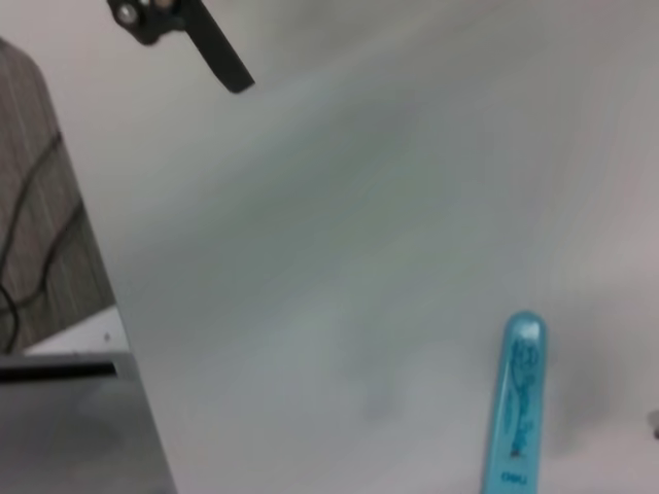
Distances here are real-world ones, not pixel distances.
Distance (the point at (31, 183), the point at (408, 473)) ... 1.286 m
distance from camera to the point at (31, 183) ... 1.320 m
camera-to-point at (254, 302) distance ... 0.274 m
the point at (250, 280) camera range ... 0.276 m
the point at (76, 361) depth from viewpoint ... 0.639 m
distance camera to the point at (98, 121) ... 0.316 m
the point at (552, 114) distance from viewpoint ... 0.249 m
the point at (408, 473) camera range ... 0.243 m
